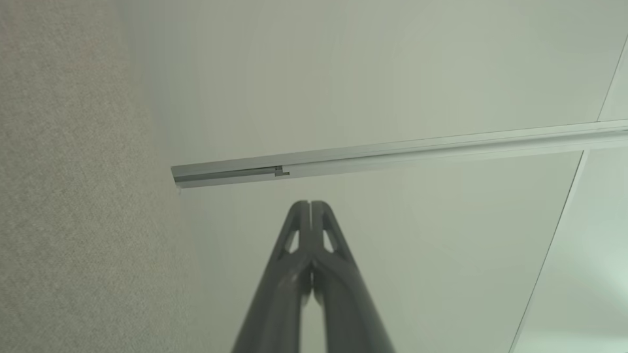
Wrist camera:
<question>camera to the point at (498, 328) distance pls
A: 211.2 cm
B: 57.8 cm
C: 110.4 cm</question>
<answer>C: 110.4 cm</answer>
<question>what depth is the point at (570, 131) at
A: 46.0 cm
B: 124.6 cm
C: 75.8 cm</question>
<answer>C: 75.8 cm</answer>
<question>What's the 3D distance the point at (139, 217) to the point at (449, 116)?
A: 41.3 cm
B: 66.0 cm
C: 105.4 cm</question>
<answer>B: 66.0 cm</answer>
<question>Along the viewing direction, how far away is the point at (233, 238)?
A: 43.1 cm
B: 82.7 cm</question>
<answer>B: 82.7 cm</answer>
